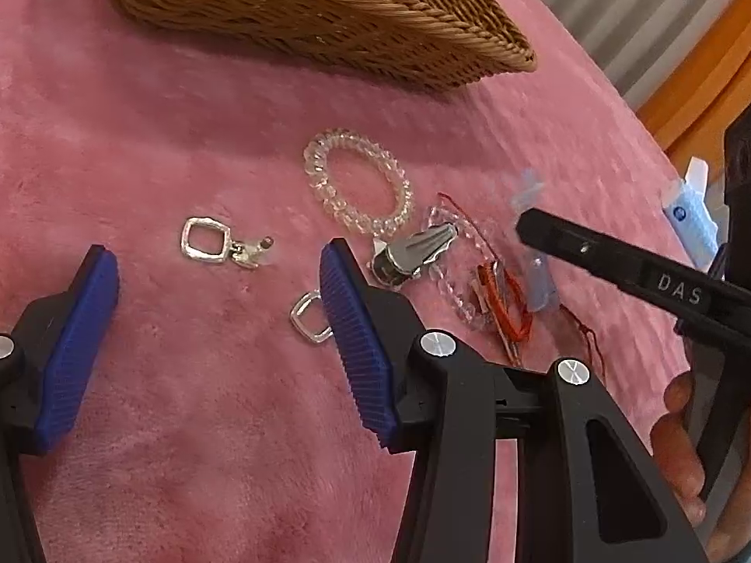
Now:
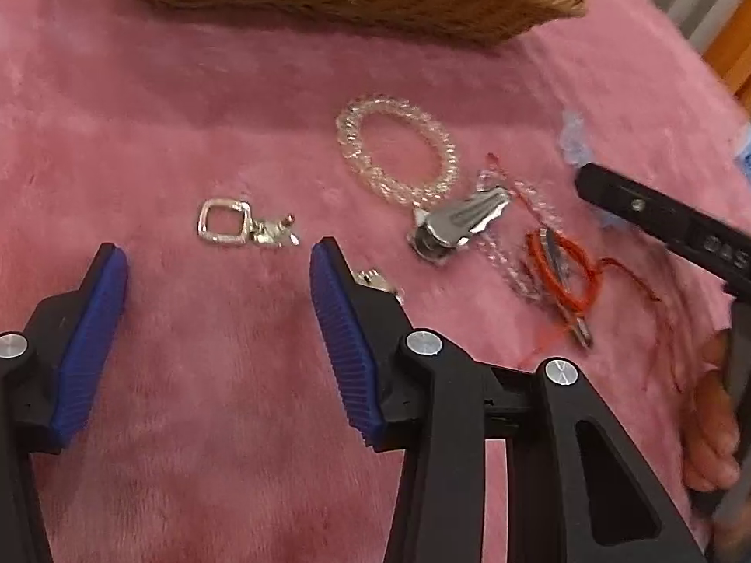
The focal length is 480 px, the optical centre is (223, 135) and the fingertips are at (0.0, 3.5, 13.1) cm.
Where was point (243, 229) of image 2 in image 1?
[223, 248]
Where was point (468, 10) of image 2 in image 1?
[427, 57]
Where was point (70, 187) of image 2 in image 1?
[58, 197]
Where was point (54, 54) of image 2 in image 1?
[41, 62]
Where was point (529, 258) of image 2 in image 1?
[480, 287]
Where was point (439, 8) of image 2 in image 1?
[400, 53]
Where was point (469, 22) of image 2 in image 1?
[426, 68]
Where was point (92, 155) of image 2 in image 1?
[80, 166]
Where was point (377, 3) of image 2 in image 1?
[343, 43]
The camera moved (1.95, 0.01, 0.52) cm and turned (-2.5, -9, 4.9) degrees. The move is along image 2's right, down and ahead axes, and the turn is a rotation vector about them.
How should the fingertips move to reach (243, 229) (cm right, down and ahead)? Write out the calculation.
Match in image 1: (223, 248)
Lens distortion: small
Without the rotation = (223, 248) rotated by (2.5, 9, -4.9) degrees = (307, 224)
Shift in x = 307 - 243 = 64 px
Pixels from centre = 307 - 223 = 84 px
Depth = (focal length * move right - pixels from centre * move ahead) / shift = (480 * 1.95 - 84 * 0.52) / 64 = (936 - 43.68) / 64 = 892.32 / 64 = 13.9 cm
Right of the camera = (x - centre x) * depth / focal length = (243 - 223) * 13.9 / 480 = 0.6 cm
Down from the camera = (y - centre y) * depth / focal length = (229 - 135) * 13.9 / 480 = 2.7 cm
Offset = (right, down, depth) - fingertips = (0.6, 2.7, 13.9) - (0.0, 3.5, 13.1) = (0.6, -0.8, 0.8) cm
Would closing now pinch that exact spot? maybe
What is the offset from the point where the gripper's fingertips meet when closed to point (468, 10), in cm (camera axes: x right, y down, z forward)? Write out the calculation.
Match in image 1: (427, 57)
Lens distortion: too large to triangulate
Depth ≈ 22.3 cm
Right of the camera ≈ 12.9 cm
Down from the camera ≈ -6.6 cm
Offset = (right, down, depth) - fingertips = (12.9, -6.6, 22.3) - (0.0, 3.5, 13.1) = (12.9, -10.1, 9.2) cm
Would closing now pinch that exact spot? no
